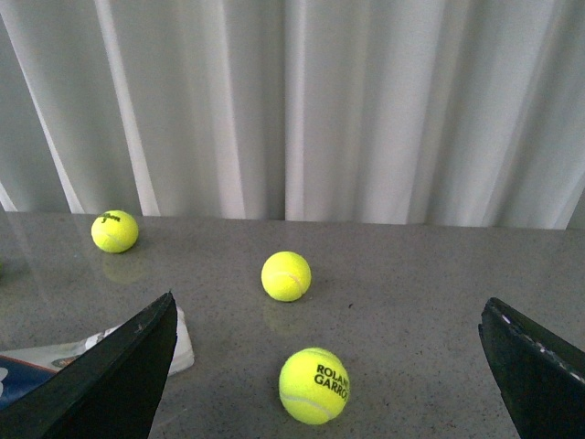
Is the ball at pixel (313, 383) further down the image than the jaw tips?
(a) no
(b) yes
b
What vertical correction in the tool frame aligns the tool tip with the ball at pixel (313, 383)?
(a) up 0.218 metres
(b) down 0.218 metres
b
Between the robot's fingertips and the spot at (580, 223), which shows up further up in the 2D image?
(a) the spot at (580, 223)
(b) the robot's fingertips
a
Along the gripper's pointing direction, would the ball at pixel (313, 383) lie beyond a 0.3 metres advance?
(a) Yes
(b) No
b
